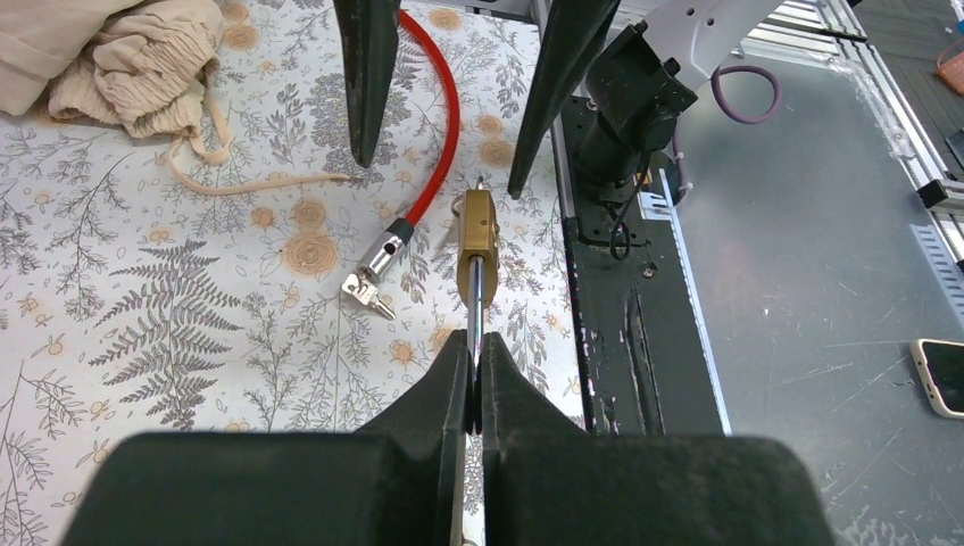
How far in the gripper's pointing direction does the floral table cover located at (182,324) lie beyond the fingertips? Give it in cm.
13.0 cm

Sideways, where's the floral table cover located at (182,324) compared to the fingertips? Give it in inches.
9.0 in left

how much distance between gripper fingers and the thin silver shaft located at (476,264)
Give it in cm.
2.4 cm

